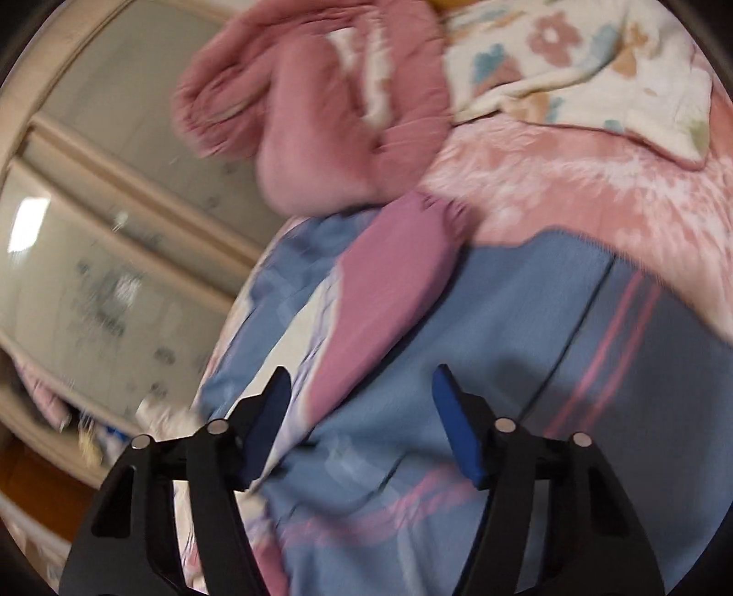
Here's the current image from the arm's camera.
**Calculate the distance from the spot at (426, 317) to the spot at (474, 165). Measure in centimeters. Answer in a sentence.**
As the crow flies, the spot at (426, 317) to the spot at (474, 165) is 17.9 centimeters.

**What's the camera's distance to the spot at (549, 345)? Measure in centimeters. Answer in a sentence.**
Measured from the camera, the spot at (549, 345) is 10.8 centimeters away.

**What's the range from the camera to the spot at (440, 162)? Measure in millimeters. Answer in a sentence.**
In this image, the depth of the spot at (440, 162) is roughly 309 millimeters.

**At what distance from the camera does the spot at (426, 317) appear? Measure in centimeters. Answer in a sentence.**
From where the picture was taken, the spot at (426, 317) is about 19.0 centimeters away.

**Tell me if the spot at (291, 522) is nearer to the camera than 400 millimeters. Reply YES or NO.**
YES.

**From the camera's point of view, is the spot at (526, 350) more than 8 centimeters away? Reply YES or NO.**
YES.

